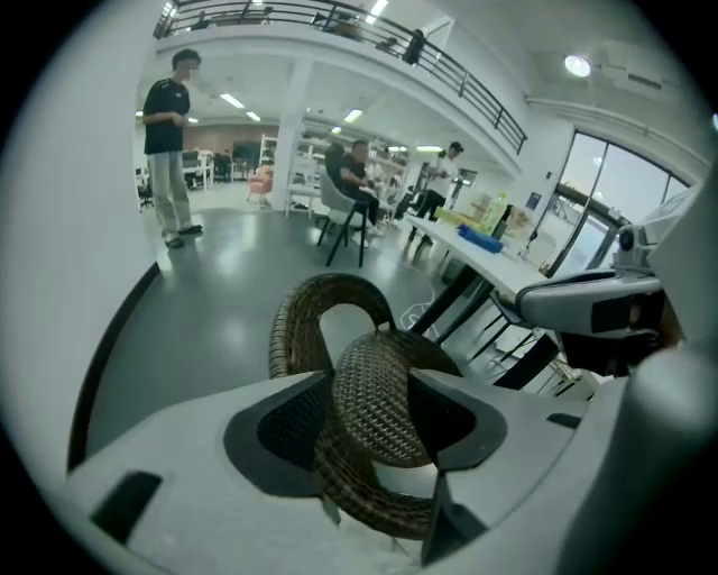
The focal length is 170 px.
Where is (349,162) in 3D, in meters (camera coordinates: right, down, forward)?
(-0.177, -1.549, 1.830)

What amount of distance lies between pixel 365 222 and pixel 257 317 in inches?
43.23

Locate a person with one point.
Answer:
(169, 146)

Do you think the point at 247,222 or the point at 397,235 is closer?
the point at 247,222

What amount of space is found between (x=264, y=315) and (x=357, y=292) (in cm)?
79.7

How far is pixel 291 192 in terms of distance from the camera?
2.170 meters

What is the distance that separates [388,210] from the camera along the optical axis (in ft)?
11.245

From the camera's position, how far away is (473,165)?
4348mm

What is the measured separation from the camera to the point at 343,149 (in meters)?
1.911

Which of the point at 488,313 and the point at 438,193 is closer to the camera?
the point at 488,313

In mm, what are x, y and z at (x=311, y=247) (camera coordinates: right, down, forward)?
(-563, -420, 1753)

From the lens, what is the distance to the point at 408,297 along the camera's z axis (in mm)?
1517

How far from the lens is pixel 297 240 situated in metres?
1.802

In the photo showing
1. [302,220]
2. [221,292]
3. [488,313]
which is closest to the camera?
[221,292]

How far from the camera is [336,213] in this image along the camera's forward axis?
1.421m

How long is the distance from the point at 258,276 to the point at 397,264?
148.0cm

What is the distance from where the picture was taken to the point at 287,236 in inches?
72.12

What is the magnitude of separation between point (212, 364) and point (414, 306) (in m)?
1.447
